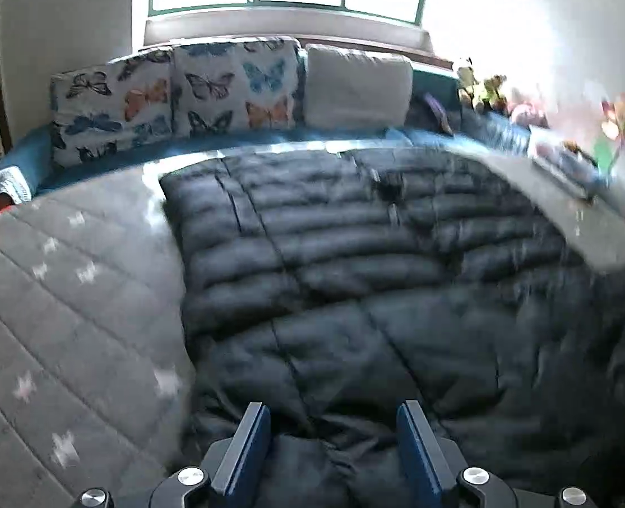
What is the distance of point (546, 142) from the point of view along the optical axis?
169.0 centimetres

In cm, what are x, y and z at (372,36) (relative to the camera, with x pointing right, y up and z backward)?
(48.8, 200.0, -268.1)

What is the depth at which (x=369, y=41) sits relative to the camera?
2.668 m

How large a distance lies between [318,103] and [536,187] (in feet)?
5.068

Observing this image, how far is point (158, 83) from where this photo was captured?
155.7 centimetres

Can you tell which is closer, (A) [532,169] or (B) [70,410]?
(B) [70,410]

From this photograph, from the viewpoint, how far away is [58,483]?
17.3cm

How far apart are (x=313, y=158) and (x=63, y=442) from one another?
1.495ft

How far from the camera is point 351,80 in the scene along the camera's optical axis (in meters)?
1.919

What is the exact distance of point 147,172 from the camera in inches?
20.80

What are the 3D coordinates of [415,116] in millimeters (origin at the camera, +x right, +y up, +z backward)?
(675, 965, -2191)

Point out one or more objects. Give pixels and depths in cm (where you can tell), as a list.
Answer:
- large black quilted puffer coat (389, 278)
- plain white cushion (359, 84): 194.5 cm
- bed (42, 335): 27.0 cm

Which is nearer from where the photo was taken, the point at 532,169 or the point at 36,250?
the point at 36,250

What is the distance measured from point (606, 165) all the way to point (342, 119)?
1635 mm

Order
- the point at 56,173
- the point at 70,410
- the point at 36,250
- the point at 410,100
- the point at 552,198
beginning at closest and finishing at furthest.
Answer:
1. the point at 70,410
2. the point at 36,250
3. the point at 552,198
4. the point at 56,173
5. the point at 410,100

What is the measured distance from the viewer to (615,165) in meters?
1.420

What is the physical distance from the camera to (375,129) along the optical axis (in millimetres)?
2022

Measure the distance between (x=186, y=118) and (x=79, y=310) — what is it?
5.450 ft
